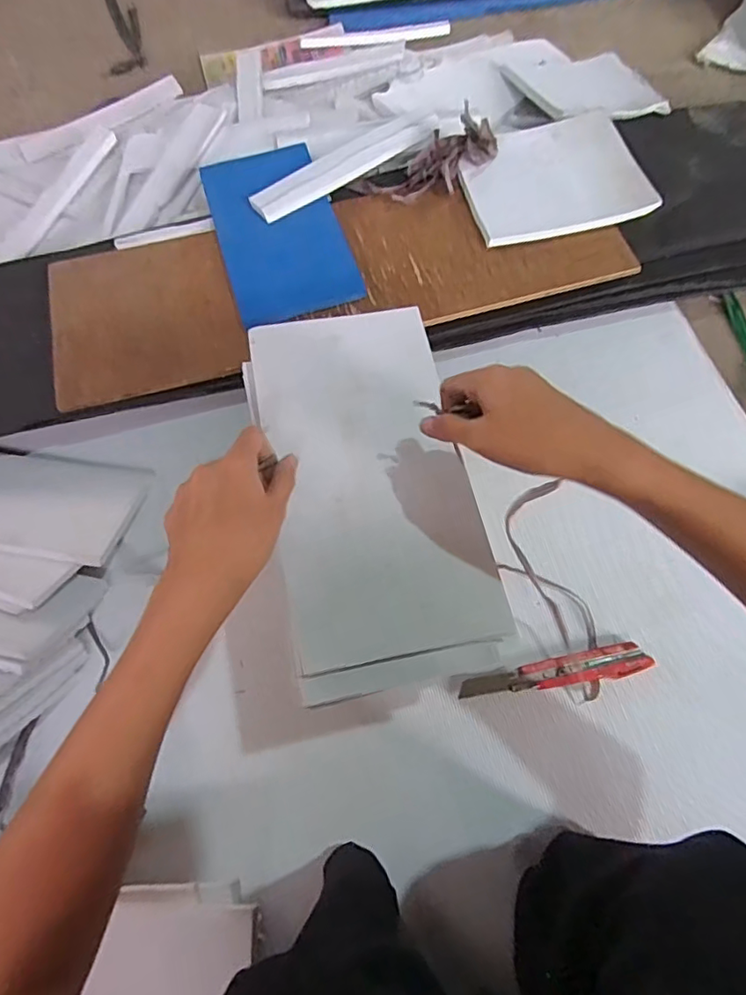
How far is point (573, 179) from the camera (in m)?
0.69
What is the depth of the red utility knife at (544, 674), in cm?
56.5
